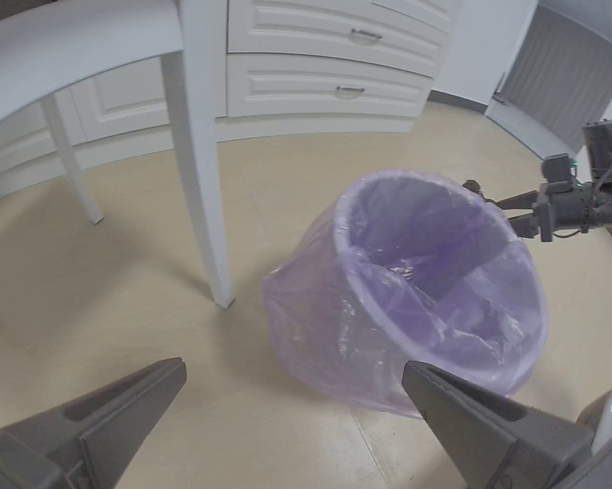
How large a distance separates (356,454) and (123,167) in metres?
0.822

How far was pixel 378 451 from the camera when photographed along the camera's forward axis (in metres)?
0.269

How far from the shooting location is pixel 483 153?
1.101 metres

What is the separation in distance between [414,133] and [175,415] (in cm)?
125.8

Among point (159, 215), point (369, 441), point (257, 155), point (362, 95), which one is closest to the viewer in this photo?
point (369, 441)

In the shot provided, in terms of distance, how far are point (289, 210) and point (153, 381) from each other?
1.608ft

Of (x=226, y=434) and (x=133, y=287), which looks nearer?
(x=226, y=434)

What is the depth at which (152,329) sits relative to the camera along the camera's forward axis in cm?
32.1

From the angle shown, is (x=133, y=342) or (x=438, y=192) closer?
(x=438, y=192)

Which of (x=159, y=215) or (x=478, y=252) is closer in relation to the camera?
(x=478, y=252)

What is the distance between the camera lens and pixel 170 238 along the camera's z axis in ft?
1.426

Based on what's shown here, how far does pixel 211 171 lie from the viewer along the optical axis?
0.187 metres

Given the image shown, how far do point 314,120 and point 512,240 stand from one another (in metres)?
0.715

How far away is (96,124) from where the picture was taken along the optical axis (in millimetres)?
450

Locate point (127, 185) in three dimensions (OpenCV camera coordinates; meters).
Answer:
(-0.449, -0.152, 0.509)

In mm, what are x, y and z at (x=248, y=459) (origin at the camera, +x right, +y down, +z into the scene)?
(-71, 278, 240)

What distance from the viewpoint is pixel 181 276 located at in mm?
388

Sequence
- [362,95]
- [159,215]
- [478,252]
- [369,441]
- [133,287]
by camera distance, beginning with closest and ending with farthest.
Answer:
[478,252] → [369,441] → [133,287] → [159,215] → [362,95]

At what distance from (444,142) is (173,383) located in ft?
4.289

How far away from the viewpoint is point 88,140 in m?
0.468

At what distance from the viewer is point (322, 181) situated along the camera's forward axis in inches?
24.83

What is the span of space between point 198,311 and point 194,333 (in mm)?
37

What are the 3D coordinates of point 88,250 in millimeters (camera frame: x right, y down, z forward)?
(-438, 11, 378)
